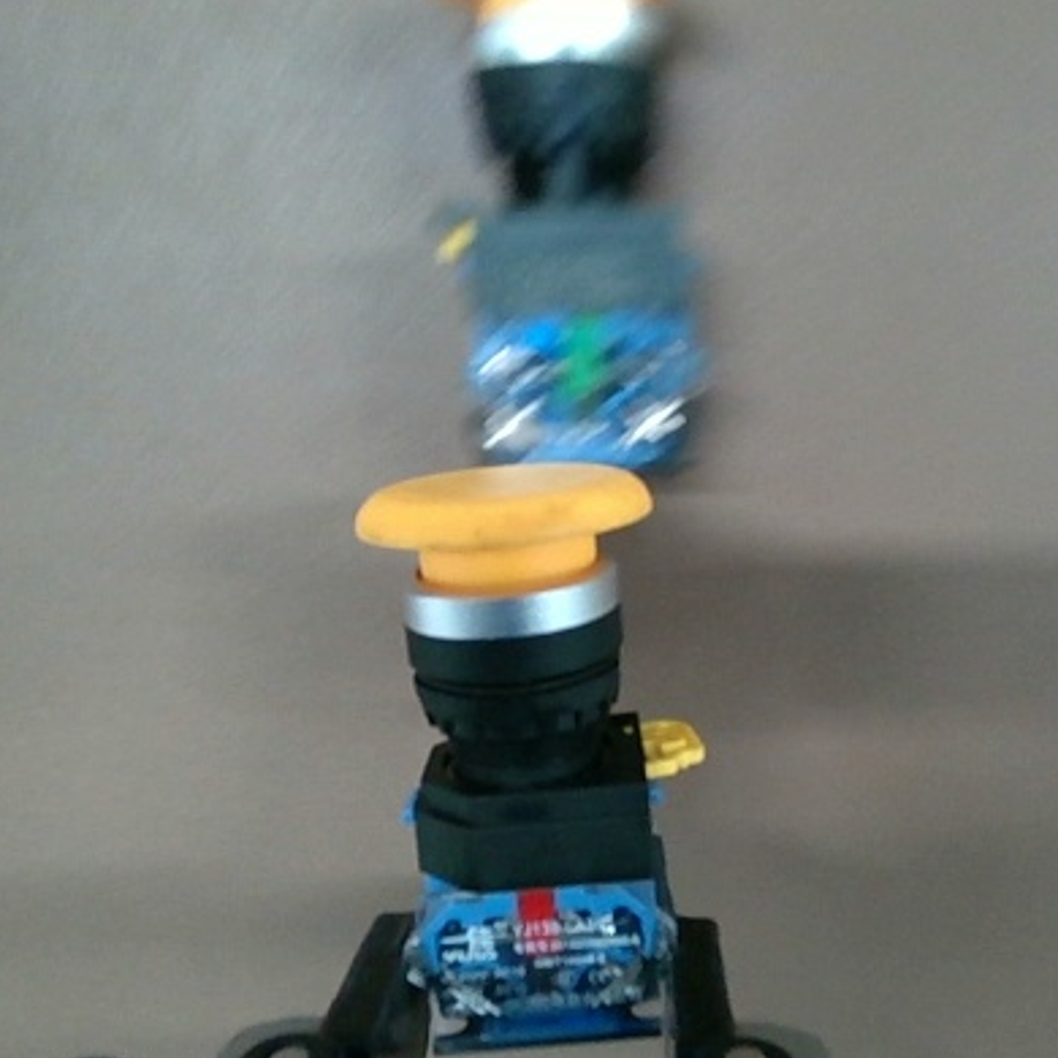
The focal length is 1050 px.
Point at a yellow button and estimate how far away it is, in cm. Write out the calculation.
Pixel: (500, 530)
Edges: (356, 529), (619, 529)
Span in the image = 619 - 356 = 263 px
Actual span ≈ 3.2 cm
Depth = focal length × actual span / span in the image = 1050 × 3.2 / 263 = 12.8 cm
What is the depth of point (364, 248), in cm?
18.1
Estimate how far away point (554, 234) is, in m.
0.16
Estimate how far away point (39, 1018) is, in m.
0.21
